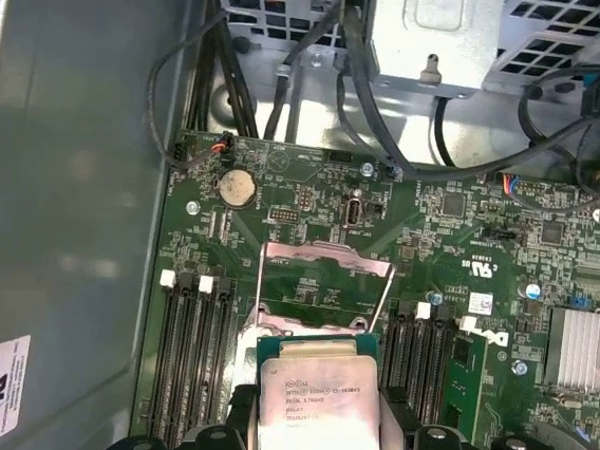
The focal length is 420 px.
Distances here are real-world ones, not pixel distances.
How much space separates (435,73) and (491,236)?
113mm

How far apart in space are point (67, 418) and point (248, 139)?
162mm

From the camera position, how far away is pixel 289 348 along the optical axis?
0.154m

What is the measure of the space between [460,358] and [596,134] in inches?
6.27

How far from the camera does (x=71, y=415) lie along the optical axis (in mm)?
165

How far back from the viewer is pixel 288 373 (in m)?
0.149

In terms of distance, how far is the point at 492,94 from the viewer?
26.0 cm

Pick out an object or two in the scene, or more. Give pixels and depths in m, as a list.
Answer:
- cpu cover (325, 256): 0.233 m

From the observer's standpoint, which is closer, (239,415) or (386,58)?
(239,415)

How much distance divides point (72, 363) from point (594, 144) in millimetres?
299

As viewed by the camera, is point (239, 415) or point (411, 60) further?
point (411, 60)

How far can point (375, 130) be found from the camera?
0.191 metres

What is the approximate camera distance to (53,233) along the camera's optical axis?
0.443 feet

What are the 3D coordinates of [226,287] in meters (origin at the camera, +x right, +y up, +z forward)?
(-0.038, -0.033, 0.217)

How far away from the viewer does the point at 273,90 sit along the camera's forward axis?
26.1 centimetres

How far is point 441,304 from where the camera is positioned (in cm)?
22.2

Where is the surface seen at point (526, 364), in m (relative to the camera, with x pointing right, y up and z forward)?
(0.126, -0.078, 0.230)

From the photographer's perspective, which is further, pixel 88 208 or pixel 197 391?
pixel 197 391
